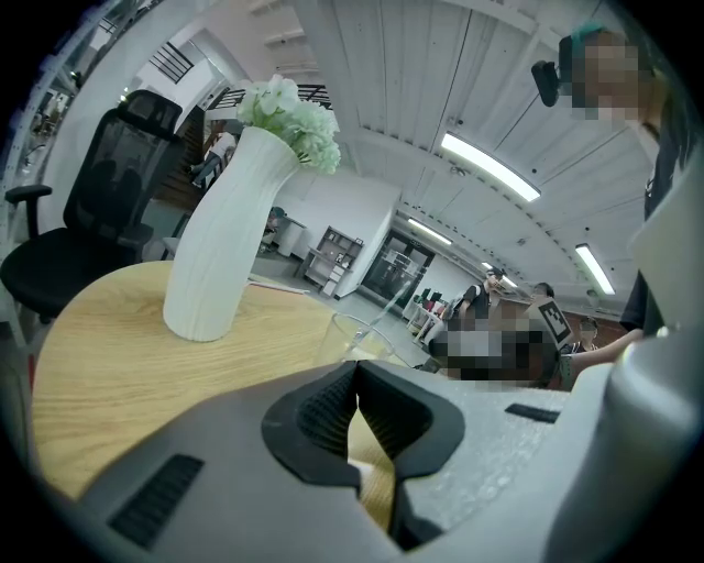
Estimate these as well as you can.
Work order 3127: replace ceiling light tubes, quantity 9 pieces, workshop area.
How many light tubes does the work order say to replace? The work order says to replace 9 pieces.
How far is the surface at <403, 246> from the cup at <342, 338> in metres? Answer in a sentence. I get 5.03 m.
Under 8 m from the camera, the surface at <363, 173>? yes
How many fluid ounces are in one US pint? 16 US fluid ounces
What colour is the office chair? The office chair is black.
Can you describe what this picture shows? A gripper is held near a round wooden table with a tall vase of flowers and a clear glass on it, in a large workspace with an office chair and people around.
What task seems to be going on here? Someone seems to be using a hand-held gripper to handle things on a table, though the exact task isn't clear.
